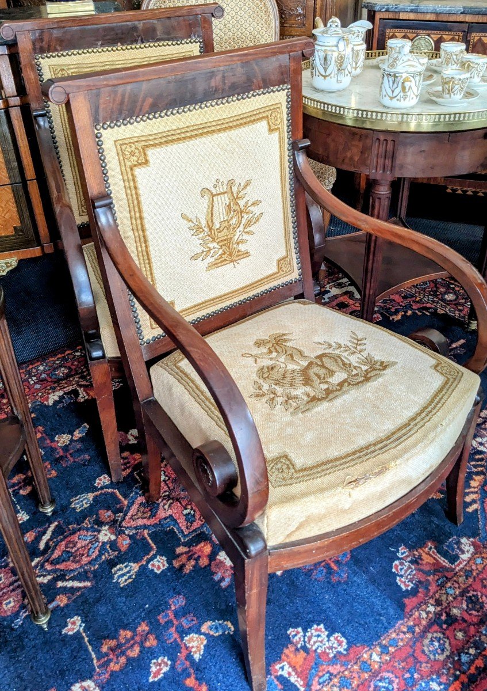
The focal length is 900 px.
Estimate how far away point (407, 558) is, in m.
1.78
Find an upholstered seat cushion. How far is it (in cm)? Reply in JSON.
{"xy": [327, 410], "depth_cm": 153.5}
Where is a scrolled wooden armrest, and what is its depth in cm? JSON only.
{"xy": [214, 384], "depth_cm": 135.7}
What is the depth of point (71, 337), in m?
2.49
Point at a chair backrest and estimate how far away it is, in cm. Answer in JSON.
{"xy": [201, 179], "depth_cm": 164.5}
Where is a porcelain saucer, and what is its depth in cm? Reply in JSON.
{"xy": [451, 101], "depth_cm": 197.3}
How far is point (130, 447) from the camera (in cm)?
204.9
